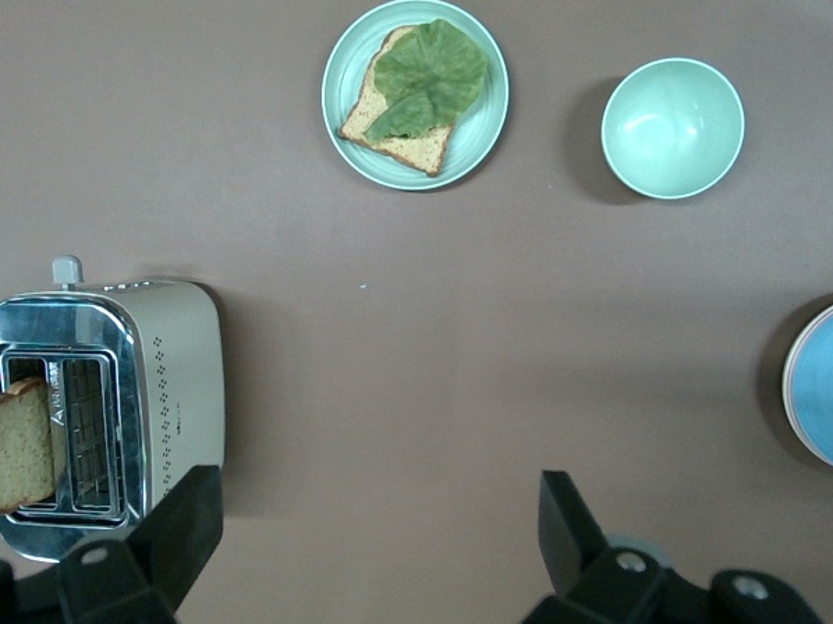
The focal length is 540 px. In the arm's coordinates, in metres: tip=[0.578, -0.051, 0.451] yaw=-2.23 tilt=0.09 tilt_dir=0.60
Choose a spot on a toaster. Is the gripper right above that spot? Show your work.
Toaster: at (106, 417)
Spot straight below the gripper: (442, 326)
Error right in the picture ~ -0.292 m
Error up in the picture ~ -0.059 m
Picture right, in the arm's axes = (cos(yaw), sin(yaw)) = (cos(-2.23), sin(-2.23)) = (-0.612, -0.790)
Picture up, in the arm's axes = (-sin(yaw), cos(yaw)) = (0.790, -0.612)
Move = error right * picture right + error up * picture up = -0.292 * (-0.612, -0.790) + (-0.059) * (0.790, -0.612) = (0.132, 0.267) m
Goal = tip + move = (0.578, -0.051) + (0.132, 0.267) = (0.710, 0.216) m
Distance to move = sqrt(0.132**2 + 0.267**2) = 0.298 m
Lined up (within 0.02 m)? 0.298 >= 0.02, so no
